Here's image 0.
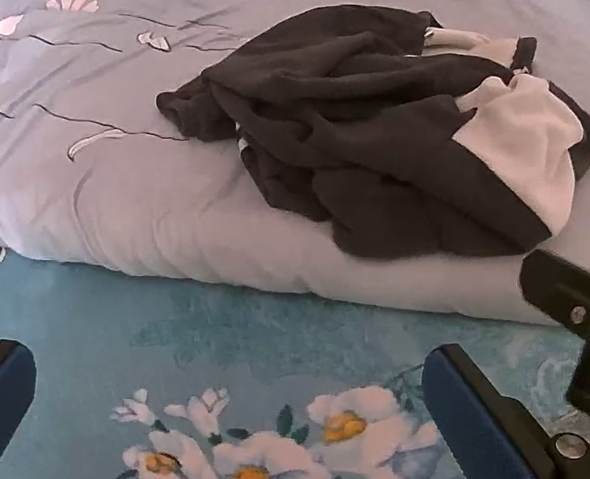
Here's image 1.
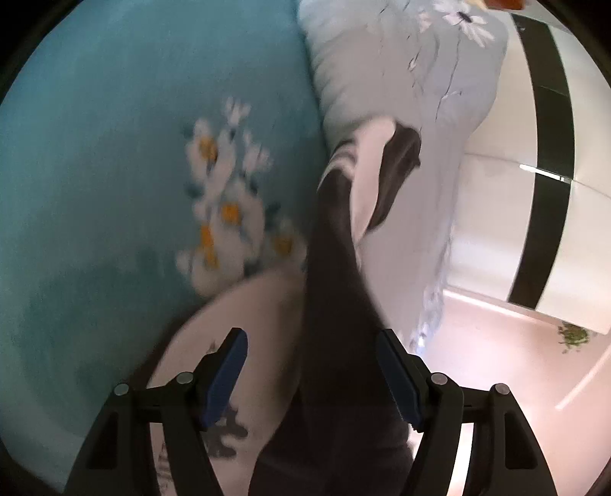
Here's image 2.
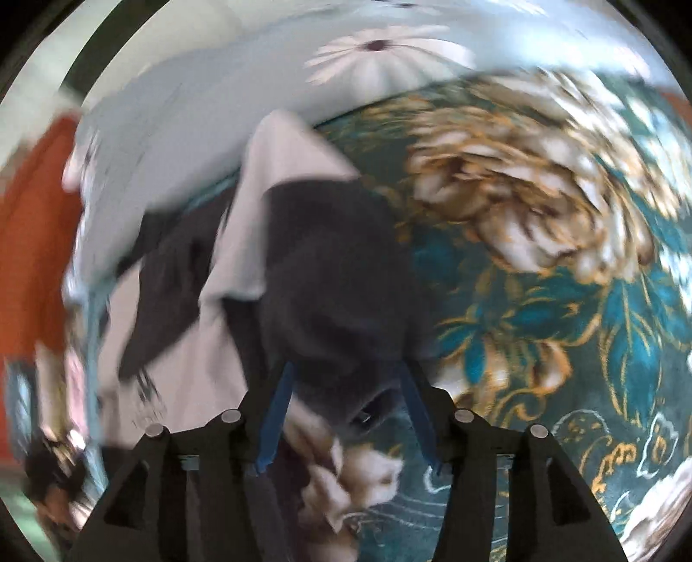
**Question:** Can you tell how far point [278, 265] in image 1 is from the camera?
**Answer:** about 0.238 meters

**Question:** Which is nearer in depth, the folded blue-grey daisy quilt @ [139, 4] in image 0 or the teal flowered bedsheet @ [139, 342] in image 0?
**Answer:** the teal flowered bedsheet

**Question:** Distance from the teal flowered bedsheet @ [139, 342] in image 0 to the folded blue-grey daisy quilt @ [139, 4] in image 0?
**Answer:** about 0.500 meters

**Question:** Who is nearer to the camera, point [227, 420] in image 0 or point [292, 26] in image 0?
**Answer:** point [227, 420] in image 0

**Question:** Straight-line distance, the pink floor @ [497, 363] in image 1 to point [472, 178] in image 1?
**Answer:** about 2.130 meters

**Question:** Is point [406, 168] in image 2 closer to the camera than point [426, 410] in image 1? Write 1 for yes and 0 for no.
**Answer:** 0

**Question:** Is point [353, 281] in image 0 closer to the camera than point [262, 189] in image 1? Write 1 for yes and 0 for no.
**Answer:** 0

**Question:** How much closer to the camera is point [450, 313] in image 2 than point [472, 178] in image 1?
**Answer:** 0.986 meters

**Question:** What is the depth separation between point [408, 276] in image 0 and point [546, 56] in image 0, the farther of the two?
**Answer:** about 0.193 meters

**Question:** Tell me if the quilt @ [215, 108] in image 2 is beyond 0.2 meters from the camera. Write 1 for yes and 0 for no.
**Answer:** 1

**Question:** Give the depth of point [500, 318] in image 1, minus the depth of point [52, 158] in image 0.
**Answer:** 1.314 meters

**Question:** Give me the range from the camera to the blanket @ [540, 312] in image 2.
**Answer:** about 0.126 meters

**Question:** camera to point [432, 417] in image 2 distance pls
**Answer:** about 0.073 meters

